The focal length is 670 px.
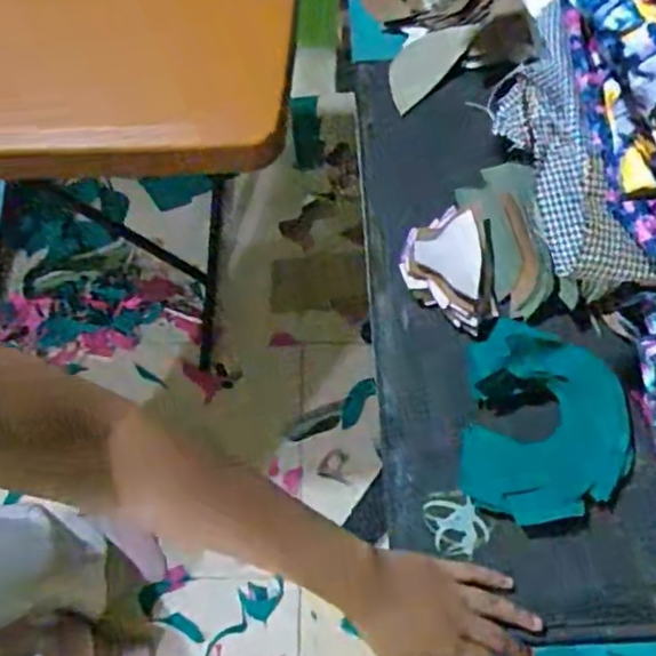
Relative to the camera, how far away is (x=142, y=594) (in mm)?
1085

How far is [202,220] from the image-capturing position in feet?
4.463

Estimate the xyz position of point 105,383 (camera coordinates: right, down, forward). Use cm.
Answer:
(-40.1, 10.0, 120.8)

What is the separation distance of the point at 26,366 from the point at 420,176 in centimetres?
83.6

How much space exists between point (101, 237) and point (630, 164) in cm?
118.7

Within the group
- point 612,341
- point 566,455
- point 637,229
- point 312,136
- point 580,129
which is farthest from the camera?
point 312,136

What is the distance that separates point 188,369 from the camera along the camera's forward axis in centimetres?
123.3

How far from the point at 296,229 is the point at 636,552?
38.03 inches

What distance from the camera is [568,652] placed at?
20.04 inches

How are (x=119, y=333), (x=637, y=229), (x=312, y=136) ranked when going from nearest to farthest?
(x=637, y=229) → (x=119, y=333) → (x=312, y=136)

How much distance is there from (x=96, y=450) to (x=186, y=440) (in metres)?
0.155

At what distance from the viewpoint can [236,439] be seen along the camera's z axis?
118.1cm

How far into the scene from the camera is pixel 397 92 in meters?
0.679

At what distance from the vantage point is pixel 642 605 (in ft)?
1.664

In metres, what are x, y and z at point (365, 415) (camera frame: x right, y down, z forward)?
(0.066, 0.155, 1.185)

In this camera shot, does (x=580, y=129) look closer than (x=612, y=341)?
Yes

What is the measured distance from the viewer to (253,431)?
3.903 ft

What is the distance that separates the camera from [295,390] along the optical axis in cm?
122.0

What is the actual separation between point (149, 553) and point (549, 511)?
2.552 feet

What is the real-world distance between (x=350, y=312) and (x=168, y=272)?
0.355 metres

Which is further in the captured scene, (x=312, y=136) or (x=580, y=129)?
(x=312, y=136)

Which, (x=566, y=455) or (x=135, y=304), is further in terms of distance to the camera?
(x=135, y=304)

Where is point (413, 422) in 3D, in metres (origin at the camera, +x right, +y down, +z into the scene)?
(0.070, 0.078, 0.553)
